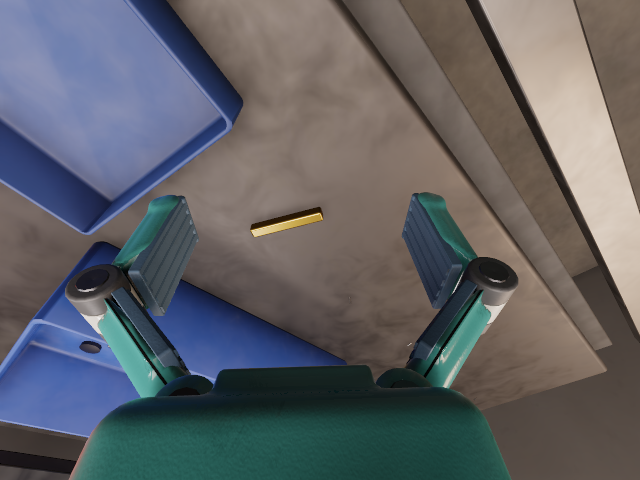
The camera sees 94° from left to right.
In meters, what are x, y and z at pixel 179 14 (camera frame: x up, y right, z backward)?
(0.176, -0.110, -0.232)

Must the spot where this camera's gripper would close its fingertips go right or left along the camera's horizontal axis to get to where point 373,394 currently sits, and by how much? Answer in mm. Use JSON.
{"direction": "right", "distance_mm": 18}

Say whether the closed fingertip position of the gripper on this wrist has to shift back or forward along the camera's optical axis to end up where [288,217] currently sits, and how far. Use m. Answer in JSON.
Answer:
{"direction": "forward", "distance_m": 0.218}

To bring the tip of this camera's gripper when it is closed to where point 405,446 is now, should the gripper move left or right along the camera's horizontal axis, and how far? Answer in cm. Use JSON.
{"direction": "right", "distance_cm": 2.2}

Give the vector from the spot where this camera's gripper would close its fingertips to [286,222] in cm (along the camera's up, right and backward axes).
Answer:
(1.0, -3.1, -21.6)

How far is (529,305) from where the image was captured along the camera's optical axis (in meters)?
0.502

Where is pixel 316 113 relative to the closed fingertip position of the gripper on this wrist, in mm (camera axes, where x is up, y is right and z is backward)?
(110, 5, -149)

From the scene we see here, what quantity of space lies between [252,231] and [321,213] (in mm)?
86

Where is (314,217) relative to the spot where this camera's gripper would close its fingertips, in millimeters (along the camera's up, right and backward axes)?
(15, 2, -213)

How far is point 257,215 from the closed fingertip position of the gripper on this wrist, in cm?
23.5

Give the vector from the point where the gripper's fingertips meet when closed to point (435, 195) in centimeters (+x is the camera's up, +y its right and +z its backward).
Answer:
(0.8, 5.8, 0.9)

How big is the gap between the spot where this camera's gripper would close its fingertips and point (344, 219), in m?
0.237

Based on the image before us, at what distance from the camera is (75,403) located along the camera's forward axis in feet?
1.666

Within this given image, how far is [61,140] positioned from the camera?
28.9 cm

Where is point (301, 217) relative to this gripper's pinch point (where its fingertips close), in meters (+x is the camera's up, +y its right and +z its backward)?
(0.015, -0.013, -0.213)

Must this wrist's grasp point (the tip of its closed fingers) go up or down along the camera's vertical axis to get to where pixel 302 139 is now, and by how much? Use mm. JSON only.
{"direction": "up", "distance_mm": 90}

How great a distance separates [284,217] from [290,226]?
0.043 feet

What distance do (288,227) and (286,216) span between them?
0.044 ft

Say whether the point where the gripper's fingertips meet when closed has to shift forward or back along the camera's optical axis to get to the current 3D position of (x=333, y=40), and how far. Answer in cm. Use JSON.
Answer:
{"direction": "forward", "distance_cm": 11.1}

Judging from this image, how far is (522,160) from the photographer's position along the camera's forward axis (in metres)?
1.153
